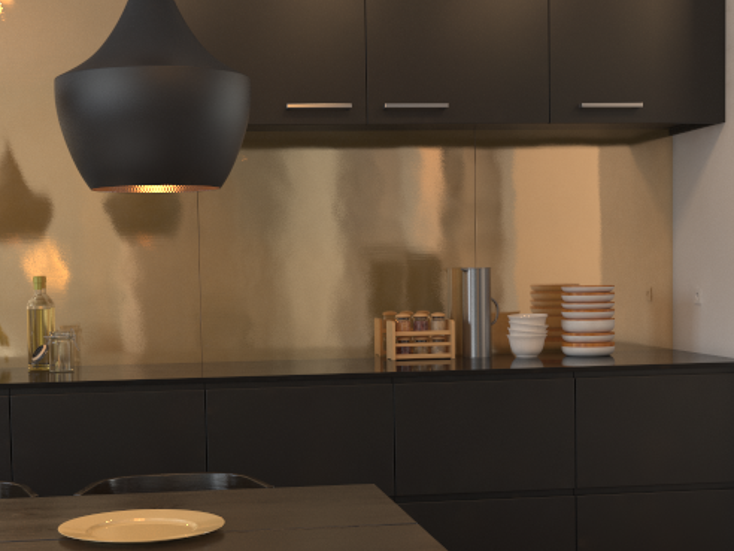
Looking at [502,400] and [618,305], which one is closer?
[502,400]

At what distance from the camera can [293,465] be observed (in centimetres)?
434

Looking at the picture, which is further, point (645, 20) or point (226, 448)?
point (645, 20)

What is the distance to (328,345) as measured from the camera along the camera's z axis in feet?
16.6

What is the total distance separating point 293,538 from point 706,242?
9.09 ft

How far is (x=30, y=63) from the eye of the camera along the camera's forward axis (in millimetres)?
4878

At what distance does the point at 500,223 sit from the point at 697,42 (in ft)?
3.21

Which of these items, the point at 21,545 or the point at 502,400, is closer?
the point at 21,545

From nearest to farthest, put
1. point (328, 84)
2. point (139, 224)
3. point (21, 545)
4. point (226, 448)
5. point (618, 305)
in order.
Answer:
point (21, 545) < point (226, 448) < point (328, 84) < point (139, 224) < point (618, 305)

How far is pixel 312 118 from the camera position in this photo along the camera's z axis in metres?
4.58

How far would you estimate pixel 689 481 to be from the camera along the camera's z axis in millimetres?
4578

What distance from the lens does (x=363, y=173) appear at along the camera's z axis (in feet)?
16.7

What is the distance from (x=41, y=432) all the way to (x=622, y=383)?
196cm

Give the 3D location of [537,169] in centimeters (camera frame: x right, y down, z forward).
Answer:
(66, -41, 521)

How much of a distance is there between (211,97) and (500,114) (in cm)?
220

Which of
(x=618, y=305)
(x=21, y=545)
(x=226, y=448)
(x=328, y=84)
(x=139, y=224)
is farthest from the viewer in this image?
(x=618, y=305)

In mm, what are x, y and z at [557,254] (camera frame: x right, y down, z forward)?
(744, -79, 5224)

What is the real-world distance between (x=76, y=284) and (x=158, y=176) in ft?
7.76

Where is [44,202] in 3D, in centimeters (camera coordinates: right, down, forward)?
(-120, -27, 489)

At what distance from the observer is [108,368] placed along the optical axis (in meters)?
4.76

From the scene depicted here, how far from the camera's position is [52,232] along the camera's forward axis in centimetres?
489

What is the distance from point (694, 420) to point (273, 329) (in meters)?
1.58

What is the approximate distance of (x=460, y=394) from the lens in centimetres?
444
